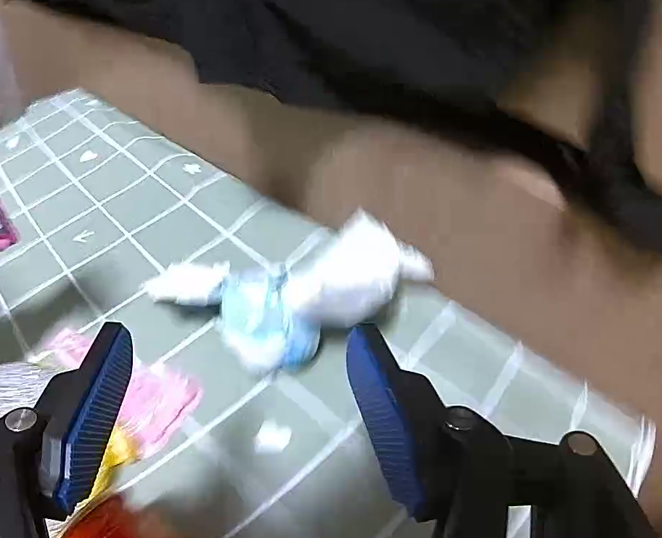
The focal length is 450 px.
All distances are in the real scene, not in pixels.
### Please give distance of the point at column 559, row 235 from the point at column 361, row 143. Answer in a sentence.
The point at column 361, row 143 lies at a distance from the point at column 559, row 235 of about 4.6 in.

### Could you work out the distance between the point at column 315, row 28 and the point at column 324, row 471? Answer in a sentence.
The estimated distance from the point at column 324, row 471 to the point at column 315, row 28 is 8.1 in.

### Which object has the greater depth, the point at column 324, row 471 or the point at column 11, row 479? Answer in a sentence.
Depth comparison of the point at column 324, row 471 and the point at column 11, row 479: the farther is the point at column 324, row 471.

